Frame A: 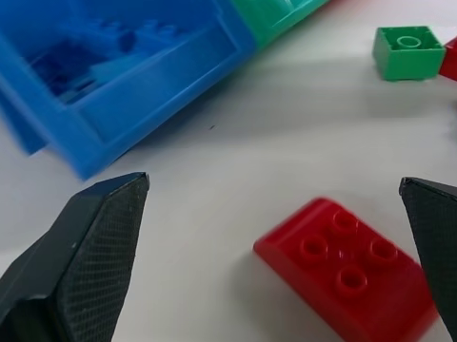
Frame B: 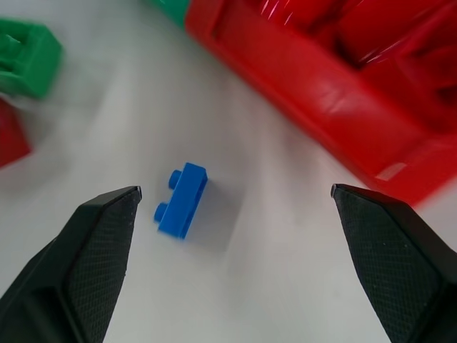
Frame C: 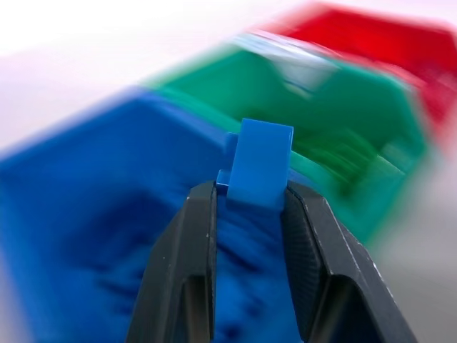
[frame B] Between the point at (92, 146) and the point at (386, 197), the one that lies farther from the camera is the point at (92, 146).
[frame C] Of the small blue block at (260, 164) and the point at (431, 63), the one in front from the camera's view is the small blue block at (260, 164).
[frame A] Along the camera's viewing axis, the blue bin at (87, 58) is 258 mm out.
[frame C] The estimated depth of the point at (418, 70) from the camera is 280 mm.
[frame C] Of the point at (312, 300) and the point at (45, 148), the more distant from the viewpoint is the point at (45, 148).
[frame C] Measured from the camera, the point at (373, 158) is 197 mm away.
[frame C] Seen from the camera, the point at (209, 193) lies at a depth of 82 mm.
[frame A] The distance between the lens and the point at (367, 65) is 235 mm.
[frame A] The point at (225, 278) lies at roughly 140 mm from the camera.
